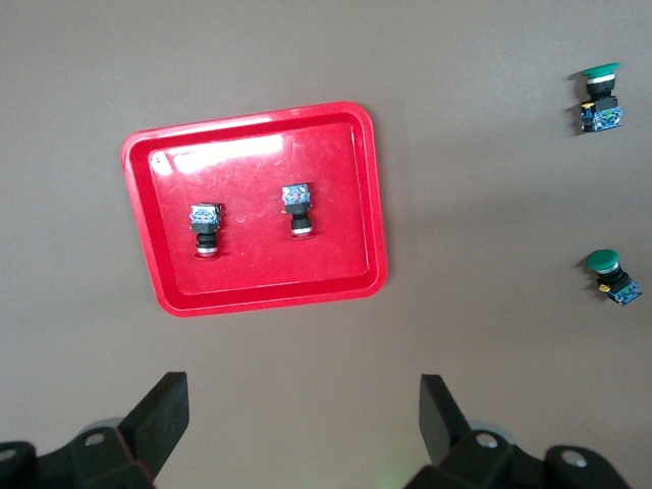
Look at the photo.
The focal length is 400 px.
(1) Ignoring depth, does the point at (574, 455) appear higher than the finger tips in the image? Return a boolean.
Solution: False
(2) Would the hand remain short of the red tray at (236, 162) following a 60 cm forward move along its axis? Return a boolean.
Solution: False
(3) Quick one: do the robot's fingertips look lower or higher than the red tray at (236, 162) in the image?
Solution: Lower
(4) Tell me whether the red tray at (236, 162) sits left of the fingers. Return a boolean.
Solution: True
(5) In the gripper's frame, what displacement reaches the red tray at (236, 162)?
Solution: 11.7 cm to the left / 14.7 cm up / 39.1 cm forward
